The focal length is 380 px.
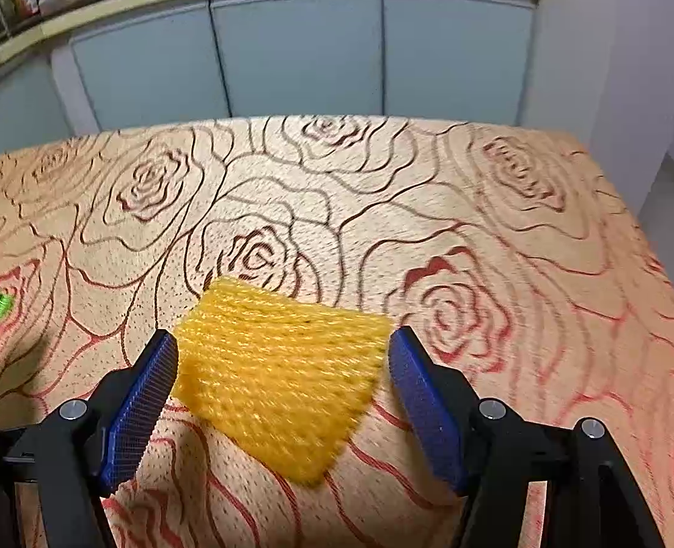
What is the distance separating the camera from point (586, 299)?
167mm

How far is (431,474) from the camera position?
12.1 cm

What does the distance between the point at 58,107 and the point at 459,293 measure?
3.279 ft

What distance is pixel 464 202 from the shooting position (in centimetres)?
21.6

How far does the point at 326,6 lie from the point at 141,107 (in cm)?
49.8

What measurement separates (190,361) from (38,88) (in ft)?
2.98

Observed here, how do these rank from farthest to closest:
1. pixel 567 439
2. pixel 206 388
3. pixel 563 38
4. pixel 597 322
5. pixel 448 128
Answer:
pixel 563 38
pixel 448 128
pixel 597 322
pixel 206 388
pixel 567 439

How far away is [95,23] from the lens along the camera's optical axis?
0.57 m

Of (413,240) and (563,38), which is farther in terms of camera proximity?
(563,38)

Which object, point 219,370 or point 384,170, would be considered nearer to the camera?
point 219,370

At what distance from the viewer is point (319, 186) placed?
22.7 centimetres

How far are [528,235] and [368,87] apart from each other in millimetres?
708

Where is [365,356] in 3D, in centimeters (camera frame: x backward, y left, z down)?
(-12.9, -1.0, 2.9)

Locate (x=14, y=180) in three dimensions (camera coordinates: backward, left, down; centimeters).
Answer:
(-25.5, 30.8, -8.5)

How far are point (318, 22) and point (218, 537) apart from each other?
825 mm

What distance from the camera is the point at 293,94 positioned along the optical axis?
2.560ft

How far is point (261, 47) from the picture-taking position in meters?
0.69

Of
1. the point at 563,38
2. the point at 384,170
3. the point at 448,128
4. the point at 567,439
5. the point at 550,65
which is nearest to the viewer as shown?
the point at 567,439

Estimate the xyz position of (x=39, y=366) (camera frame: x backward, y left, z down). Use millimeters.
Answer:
(-141, 146, 51)

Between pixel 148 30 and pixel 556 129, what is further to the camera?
pixel 556 129

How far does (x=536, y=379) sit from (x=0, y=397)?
25.4cm

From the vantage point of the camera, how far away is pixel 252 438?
114 millimetres

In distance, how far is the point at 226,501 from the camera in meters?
0.11
